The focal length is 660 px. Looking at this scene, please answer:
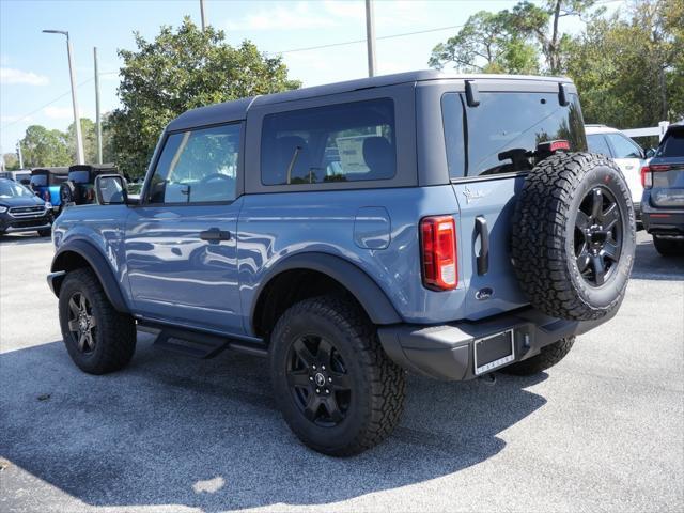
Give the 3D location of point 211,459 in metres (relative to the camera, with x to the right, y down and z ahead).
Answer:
(-0.72, 1.12, 3.64)

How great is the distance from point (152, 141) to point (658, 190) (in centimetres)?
1269

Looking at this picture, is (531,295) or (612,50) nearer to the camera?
(531,295)

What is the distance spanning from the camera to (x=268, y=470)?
136 inches

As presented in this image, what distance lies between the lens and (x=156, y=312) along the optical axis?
15.4 feet

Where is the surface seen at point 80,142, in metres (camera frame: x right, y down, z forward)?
(-10.93, -4.76, 27.53)

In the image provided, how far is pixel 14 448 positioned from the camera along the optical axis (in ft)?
12.9

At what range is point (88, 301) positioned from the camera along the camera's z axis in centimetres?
522

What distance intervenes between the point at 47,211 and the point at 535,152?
1741 centimetres

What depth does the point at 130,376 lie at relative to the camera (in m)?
5.20

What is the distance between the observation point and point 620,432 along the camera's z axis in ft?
12.0

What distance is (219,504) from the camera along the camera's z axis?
3154 mm

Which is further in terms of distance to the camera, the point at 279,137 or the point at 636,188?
the point at 636,188

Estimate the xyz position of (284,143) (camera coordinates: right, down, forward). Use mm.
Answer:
(-331, -652, 3809)

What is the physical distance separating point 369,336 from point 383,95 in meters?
1.21

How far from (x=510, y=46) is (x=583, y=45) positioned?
8289 millimetres

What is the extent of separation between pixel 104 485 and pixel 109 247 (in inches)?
80.2

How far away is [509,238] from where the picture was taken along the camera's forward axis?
10.9 ft

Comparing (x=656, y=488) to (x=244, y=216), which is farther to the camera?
(x=244, y=216)

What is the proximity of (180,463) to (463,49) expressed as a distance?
209 ft

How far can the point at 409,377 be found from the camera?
479 centimetres

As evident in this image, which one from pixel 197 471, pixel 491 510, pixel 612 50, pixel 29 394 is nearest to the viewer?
pixel 491 510

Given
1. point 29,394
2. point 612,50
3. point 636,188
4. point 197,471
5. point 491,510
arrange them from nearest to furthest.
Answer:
1. point 491,510
2. point 197,471
3. point 29,394
4. point 636,188
5. point 612,50
